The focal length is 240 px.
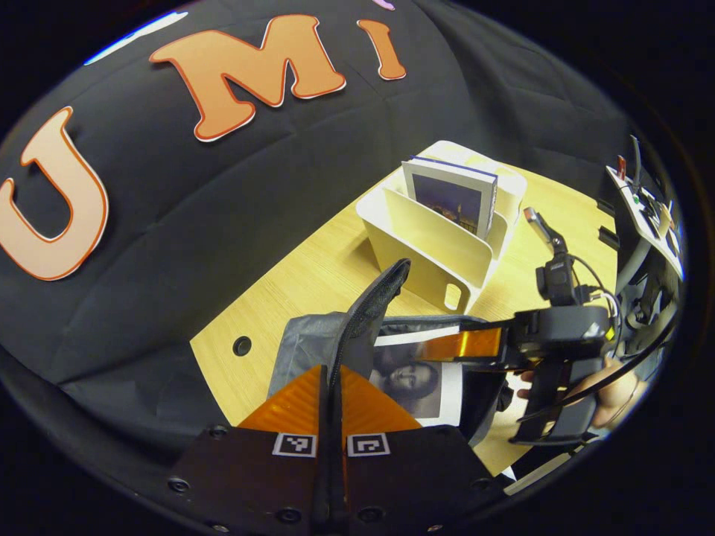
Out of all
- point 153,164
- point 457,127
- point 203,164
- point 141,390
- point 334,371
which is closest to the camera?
point 334,371

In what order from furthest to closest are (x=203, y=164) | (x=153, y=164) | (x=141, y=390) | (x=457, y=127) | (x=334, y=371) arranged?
(x=457, y=127) > (x=141, y=390) > (x=203, y=164) > (x=153, y=164) > (x=334, y=371)

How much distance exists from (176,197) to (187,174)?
2.10 inches

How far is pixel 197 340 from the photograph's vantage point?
53.4 centimetres

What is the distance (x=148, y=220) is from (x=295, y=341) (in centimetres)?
39.3

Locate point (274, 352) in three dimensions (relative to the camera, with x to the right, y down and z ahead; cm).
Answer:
(-17.8, 21.3, 47.1)

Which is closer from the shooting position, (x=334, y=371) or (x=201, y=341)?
(x=334, y=371)

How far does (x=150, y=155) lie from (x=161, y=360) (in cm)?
63.3

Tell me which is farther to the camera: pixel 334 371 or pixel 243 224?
pixel 243 224

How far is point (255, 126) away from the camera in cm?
34.5

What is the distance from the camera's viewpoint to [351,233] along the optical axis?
634 mm

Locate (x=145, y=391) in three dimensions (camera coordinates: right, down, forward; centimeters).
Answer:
(-63.6, 44.3, 41.2)

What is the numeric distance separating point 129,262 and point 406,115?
880 mm

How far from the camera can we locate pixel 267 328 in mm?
514

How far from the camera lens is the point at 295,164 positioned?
47.4 centimetres

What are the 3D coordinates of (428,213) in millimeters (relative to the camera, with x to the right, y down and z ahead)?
(127, -109, 398)

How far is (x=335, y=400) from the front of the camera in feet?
0.321

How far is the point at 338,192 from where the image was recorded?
2.079ft

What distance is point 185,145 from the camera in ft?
0.889

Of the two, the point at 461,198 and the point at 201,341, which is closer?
the point at 461,198

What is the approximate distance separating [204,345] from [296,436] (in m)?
0.625

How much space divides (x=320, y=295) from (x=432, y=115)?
0.832m

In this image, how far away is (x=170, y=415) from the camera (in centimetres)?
45.1
